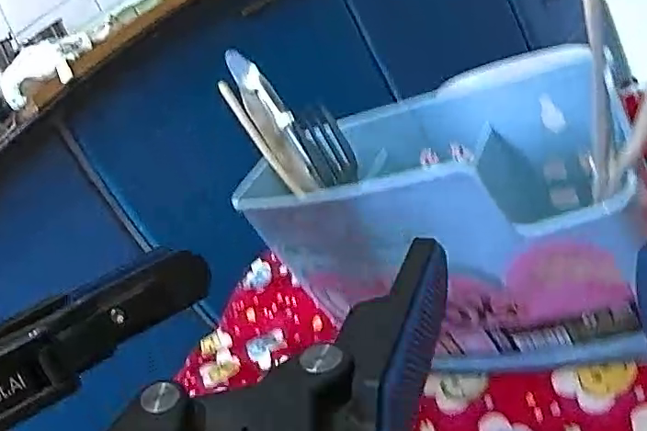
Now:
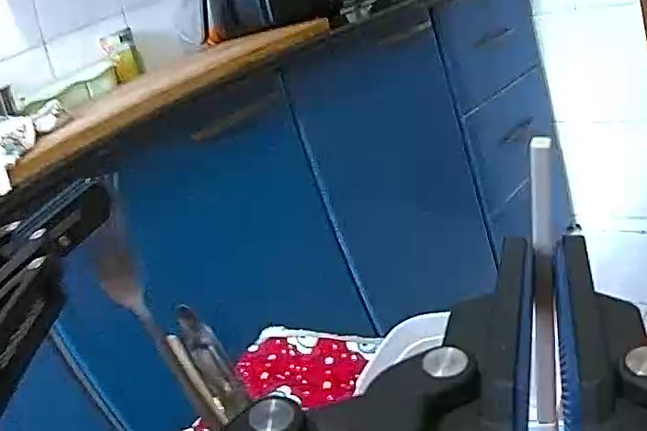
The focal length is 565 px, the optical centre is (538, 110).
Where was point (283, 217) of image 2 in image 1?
[338, 79]
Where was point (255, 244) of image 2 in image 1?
[314, 108]
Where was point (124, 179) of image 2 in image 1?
[180, 59]
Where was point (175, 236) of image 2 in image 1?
hidden
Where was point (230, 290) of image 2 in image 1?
hidden
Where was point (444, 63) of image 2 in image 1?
out of view
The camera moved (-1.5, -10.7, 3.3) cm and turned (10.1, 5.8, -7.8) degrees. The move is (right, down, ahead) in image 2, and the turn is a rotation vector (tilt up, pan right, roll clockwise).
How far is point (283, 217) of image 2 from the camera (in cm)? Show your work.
In image 1: (338, 79)
Lens distortion: too large to triangulate
Estimated depth ~ 74.9 cm
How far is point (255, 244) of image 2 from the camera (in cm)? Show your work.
In image 1: (314, 108)
Lens distortion: too large to triangulate
Estimated depth ~ 70.2 cm
